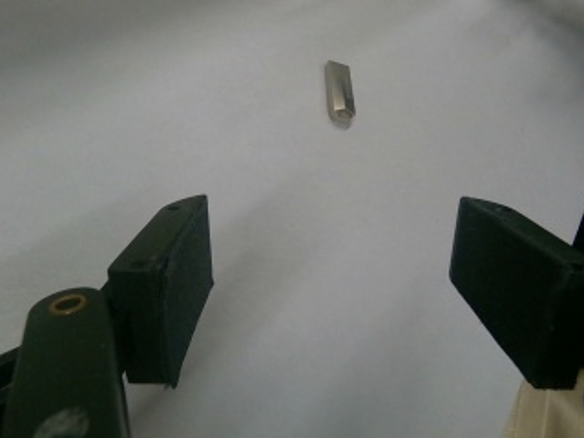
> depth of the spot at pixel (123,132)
5.9 inches.
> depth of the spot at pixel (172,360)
2.9 inches.
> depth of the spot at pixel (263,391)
5.1 inches.
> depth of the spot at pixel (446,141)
8.6 inches.
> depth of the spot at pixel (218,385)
4.9 inches.
